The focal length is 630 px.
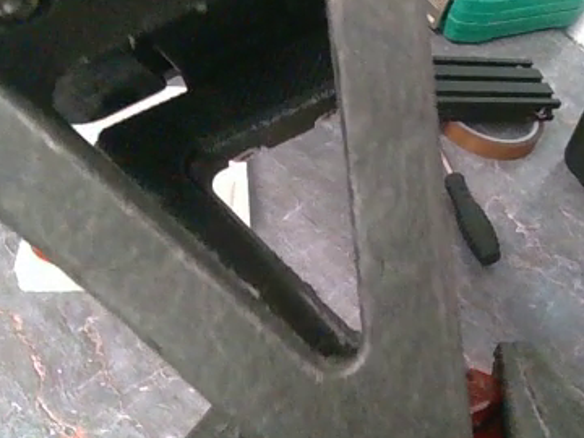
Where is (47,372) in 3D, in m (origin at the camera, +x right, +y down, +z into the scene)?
(-0.115, 0.072, 0.324)

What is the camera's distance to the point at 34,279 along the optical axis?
35.1 centimetres

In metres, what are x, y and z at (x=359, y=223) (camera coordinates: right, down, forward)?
(0.007, 0.000, 0.064)

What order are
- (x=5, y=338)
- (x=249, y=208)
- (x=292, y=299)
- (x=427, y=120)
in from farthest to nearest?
(x=249, y=208) > (x=5, y=338) > (x=292, y=299) > (x=427, y=120)

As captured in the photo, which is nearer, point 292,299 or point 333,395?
point 333,395

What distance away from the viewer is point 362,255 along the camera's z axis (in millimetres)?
64

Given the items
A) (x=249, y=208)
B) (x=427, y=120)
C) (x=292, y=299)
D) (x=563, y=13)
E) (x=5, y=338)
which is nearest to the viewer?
(x=427, y=120)

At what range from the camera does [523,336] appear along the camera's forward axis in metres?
0.370

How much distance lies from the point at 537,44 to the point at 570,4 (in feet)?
0.193

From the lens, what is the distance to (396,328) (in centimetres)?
6.4

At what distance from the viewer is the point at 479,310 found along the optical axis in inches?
14.88

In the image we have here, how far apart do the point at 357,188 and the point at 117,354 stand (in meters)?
0.294

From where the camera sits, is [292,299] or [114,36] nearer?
[114,36]

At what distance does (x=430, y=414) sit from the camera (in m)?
0.065

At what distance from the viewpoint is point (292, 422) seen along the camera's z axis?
6.5 cm

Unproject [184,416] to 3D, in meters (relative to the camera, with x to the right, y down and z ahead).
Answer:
(-0.050, 0.093, 0.318)

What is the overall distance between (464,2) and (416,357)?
0.531 meters

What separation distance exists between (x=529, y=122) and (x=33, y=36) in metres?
0.475

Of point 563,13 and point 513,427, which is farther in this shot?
point 563,13

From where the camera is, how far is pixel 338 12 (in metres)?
0.061

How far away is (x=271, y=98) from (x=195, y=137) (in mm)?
17

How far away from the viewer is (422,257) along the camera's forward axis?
0.209 ft

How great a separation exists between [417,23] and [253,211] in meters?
0.346
